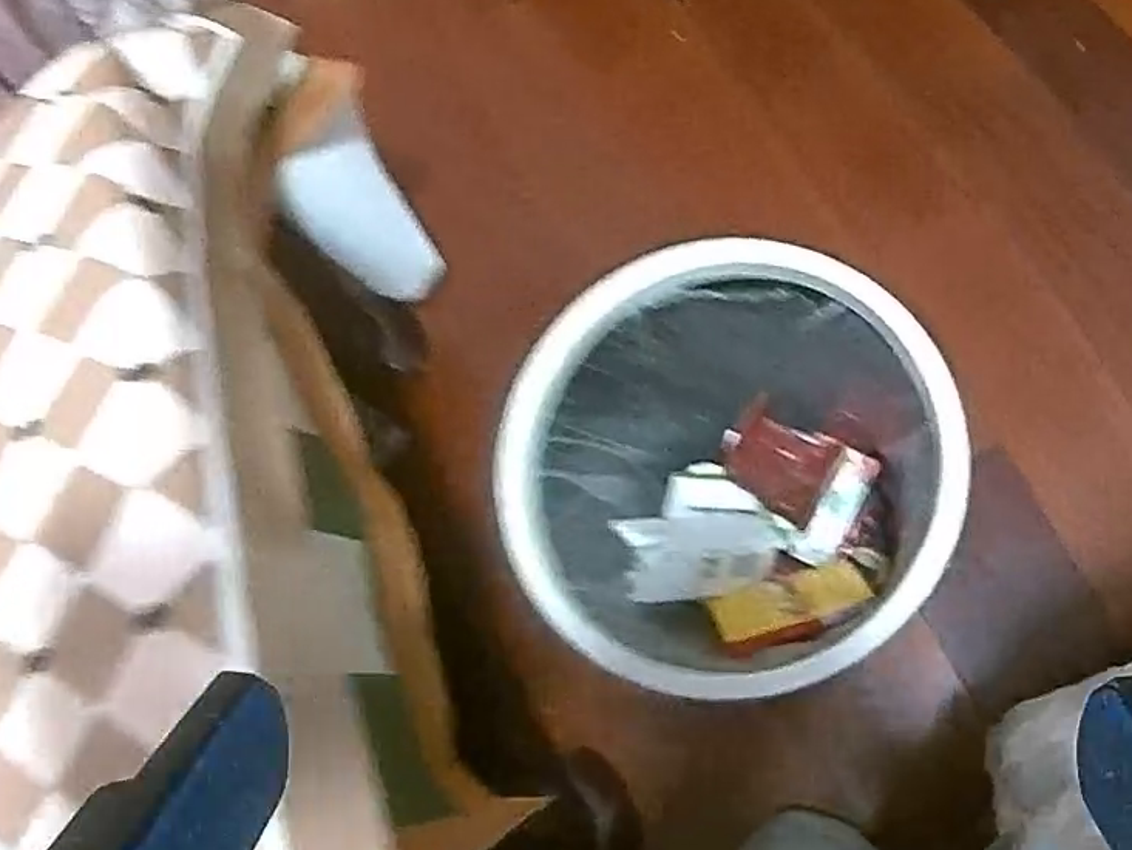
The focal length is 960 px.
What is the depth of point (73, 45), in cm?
103.1
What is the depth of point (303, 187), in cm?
67.9
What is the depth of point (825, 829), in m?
0.623
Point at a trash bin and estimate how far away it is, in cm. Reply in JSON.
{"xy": [630, 388], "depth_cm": 58.1}
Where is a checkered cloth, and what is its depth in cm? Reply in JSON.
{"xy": [142, 493], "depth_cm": 36.3}
